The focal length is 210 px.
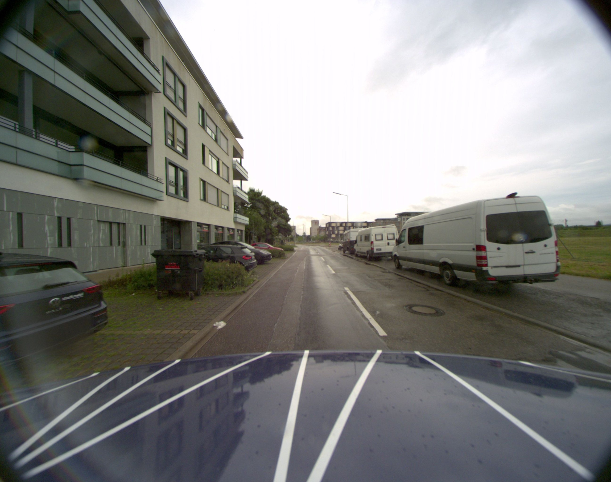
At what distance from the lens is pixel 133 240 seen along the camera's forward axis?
1224 centimetres

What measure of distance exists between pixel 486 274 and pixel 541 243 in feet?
5.12

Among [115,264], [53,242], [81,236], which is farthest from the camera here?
[115,264]

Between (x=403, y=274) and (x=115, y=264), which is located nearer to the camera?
(x=403, y=274)

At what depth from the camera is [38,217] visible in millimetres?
7928

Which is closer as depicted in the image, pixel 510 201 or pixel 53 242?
pixel 510 201

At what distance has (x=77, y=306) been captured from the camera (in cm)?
289

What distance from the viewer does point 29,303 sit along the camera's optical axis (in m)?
2.48

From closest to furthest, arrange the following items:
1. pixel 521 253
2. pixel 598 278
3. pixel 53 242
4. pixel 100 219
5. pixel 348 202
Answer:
pixel 521 253 < pixel 598 278 < pixel 53 242 < pixel 100 219 < pixel 348 202

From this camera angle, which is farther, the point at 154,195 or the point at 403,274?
the point at 154,195

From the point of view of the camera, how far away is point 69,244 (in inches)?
352

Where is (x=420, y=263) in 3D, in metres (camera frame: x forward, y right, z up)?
(8.76, 4.64, -0.84)

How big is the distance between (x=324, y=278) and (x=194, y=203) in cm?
1508

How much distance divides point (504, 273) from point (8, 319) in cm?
869

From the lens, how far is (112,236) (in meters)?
11.0

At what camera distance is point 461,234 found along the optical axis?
20.5 ft

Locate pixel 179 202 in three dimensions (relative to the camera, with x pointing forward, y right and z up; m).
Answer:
(16.54, -9.84, 3.16)

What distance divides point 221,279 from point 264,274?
441 cm

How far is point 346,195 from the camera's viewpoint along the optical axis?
33.3m

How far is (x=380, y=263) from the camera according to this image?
47.4ft

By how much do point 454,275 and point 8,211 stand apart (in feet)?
47.9

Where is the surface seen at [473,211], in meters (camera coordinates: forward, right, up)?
(5.88, 4.56, 0.86)

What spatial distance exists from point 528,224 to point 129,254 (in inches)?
665
